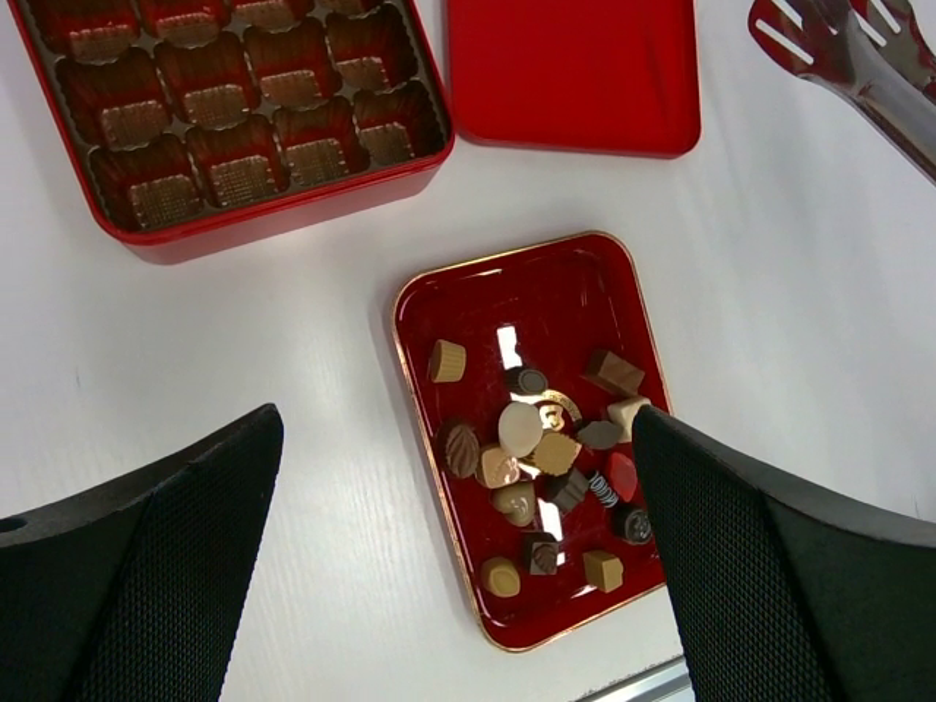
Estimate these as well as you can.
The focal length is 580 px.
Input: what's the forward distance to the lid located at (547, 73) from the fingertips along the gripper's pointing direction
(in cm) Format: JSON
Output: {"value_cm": 30.5}
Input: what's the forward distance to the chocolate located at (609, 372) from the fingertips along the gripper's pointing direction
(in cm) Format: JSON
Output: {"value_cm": 14.7}
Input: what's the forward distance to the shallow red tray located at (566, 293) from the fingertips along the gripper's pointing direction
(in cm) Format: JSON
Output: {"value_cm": 19.3}
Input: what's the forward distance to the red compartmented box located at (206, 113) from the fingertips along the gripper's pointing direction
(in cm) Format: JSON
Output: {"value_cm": 22.6}
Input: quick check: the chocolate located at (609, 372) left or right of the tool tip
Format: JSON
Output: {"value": "right"}
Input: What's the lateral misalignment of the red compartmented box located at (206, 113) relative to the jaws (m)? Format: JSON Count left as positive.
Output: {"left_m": 0.141}
